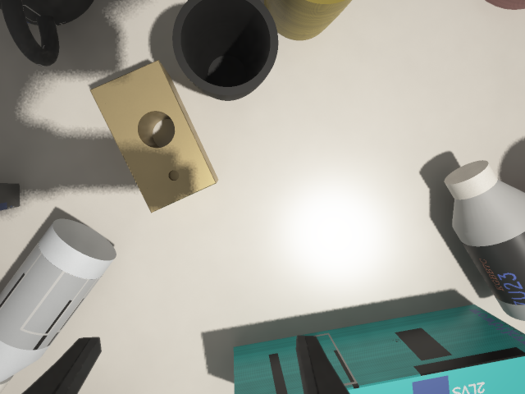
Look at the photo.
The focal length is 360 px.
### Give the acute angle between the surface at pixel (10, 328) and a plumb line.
89 degrees

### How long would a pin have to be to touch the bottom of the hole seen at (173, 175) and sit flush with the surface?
0.2 in

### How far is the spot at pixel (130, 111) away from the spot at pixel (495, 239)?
9.7 in

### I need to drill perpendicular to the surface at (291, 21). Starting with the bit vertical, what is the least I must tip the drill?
87 degrees

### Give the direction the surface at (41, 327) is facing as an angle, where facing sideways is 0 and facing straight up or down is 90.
53 degrees

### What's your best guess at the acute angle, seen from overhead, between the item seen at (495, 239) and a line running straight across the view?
56 degrees

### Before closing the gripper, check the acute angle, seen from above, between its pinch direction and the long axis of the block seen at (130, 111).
65 degrees

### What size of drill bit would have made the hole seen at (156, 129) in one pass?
0.9 in

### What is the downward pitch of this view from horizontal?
82 degrees

